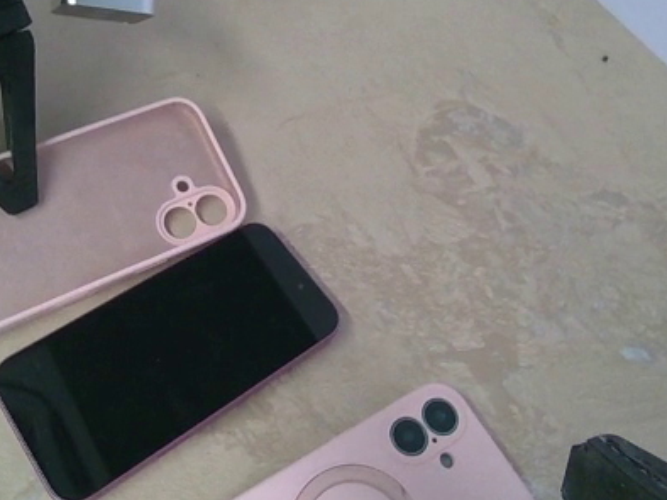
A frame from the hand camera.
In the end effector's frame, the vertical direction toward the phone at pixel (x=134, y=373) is down.
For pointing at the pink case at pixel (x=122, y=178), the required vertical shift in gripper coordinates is down.
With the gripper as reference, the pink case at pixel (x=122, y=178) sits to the left.
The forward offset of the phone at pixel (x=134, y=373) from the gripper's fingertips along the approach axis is 15.9 centimeters.
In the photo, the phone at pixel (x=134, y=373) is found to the left of the gripper.
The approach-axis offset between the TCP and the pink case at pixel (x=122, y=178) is 24.6 centimeters.
